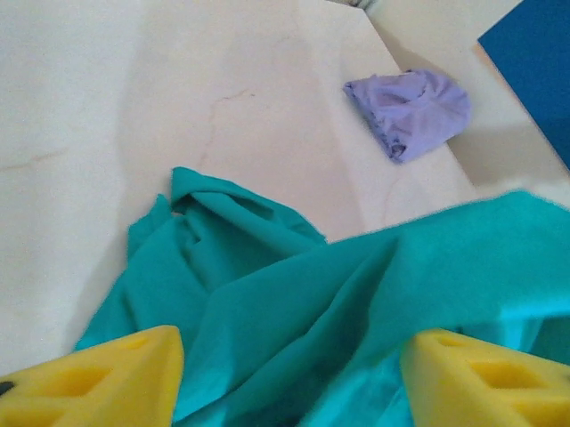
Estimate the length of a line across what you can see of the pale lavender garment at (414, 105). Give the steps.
True size: about 14.0 cm
Endpoints: (394, 76), (440, 144)
Apparent size = sqrt((440 - 394)^2 + (144 - 76)^2) = 82 px
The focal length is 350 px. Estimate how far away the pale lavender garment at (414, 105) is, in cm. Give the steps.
Depth = focal length * true size / apparent size = 350 * 14.0 / 82 = 59.8 cm
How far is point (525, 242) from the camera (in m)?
0.109
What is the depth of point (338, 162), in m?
0.478
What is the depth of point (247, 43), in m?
0.485
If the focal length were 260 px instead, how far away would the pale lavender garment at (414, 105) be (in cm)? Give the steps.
Depth = focal length * true size / apparent size = 260 * 14.0 / 82 = 44.4 cm
